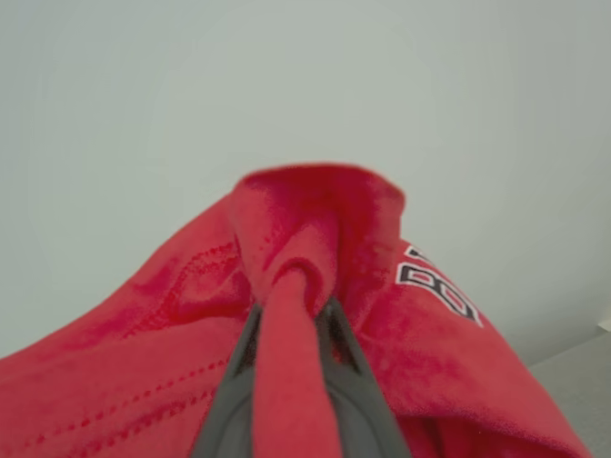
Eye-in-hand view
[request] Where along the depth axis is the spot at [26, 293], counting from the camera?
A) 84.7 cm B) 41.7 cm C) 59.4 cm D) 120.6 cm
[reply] B)
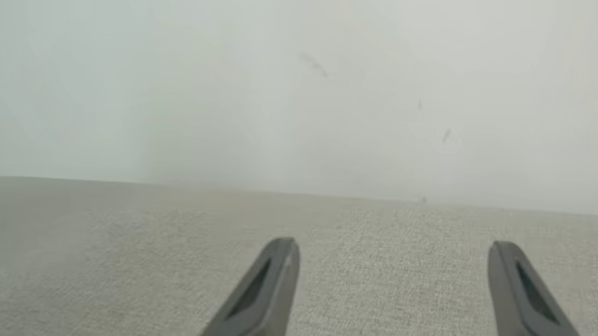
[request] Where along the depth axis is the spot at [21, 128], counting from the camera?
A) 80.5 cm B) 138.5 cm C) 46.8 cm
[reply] A)
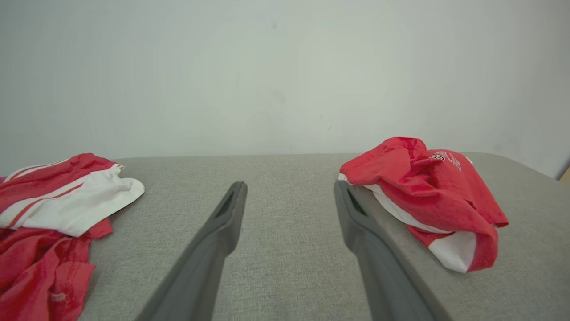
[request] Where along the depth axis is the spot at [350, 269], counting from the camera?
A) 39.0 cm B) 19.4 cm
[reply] B)
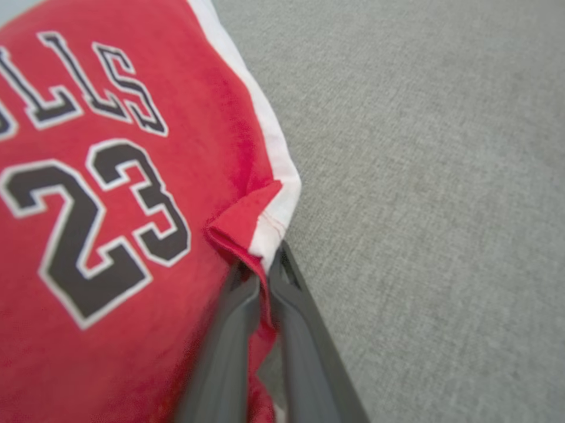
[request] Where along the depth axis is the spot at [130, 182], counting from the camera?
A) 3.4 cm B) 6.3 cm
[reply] B)
